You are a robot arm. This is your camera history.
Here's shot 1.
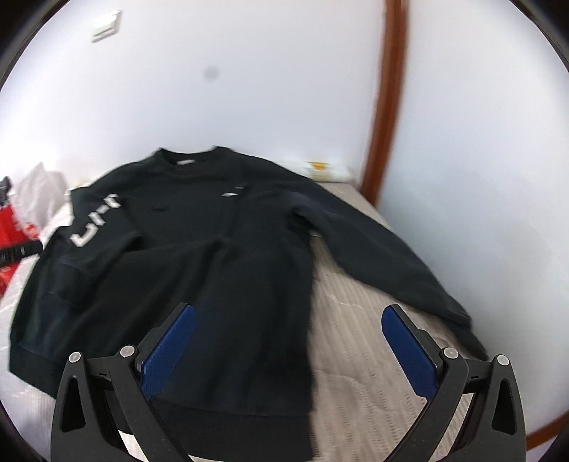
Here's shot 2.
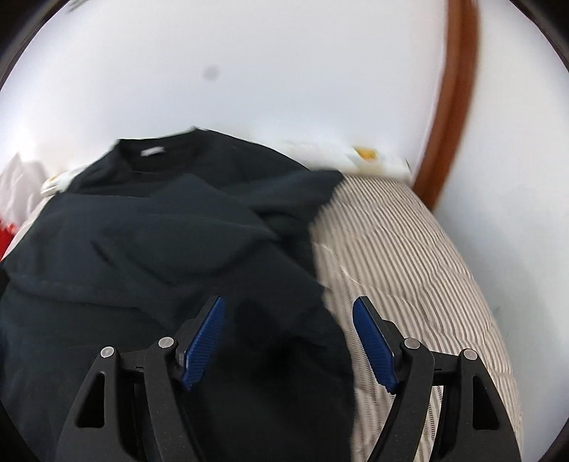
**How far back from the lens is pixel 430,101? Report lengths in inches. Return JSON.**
{"value_in": 12.0}

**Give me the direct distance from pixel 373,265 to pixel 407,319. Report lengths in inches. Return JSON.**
{"value_in": 2.8}

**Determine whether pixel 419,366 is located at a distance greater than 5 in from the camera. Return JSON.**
{"value": false}

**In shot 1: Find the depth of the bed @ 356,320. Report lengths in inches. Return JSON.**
{"value_in": 10.1}

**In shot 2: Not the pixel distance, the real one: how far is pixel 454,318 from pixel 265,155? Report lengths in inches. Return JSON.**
{"value_in": 13.3}

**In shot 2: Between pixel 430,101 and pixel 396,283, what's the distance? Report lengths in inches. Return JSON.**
{"value_in": 14.9}

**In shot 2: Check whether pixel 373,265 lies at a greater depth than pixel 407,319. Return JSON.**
{"value": true}

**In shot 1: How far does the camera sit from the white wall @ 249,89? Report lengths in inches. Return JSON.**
{"value_in": 17.3}

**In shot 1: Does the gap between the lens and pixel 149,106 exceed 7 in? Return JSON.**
{"value": true}

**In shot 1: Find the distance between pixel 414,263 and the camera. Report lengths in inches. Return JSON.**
{"value_in": 13.0}

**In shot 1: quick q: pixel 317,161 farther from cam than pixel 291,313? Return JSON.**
{"value": true}

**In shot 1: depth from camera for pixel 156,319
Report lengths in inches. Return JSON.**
{"value_in": 8.2}

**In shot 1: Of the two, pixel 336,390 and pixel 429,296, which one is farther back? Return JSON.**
{"value": "pixel 429,296"}

